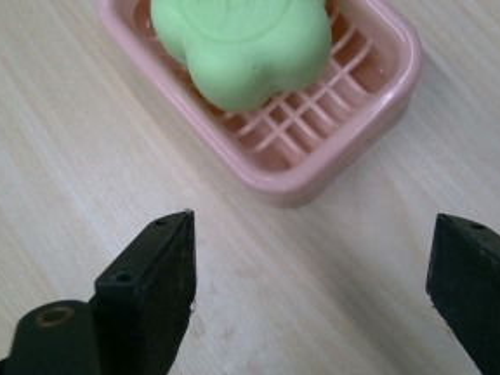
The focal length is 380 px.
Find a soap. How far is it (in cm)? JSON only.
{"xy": [242, 44], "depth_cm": 12.4}
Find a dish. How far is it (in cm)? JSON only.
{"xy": [360, 105], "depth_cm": 15.1}
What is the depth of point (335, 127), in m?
0.153
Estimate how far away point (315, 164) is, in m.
0.136
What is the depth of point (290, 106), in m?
0.160
